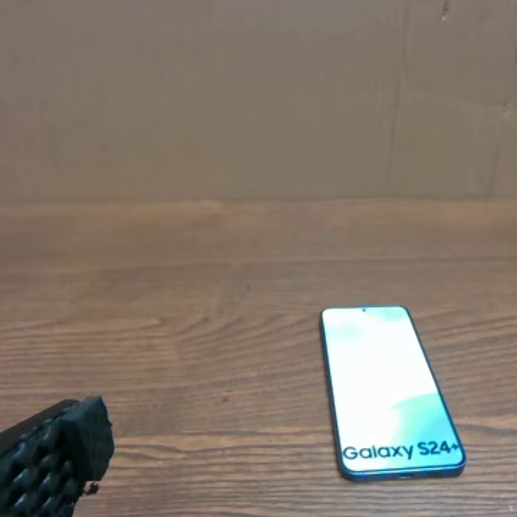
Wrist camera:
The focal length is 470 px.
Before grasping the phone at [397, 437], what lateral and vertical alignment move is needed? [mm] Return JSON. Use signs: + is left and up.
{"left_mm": -48, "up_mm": -155}

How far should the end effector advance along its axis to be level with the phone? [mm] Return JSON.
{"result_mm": 141}

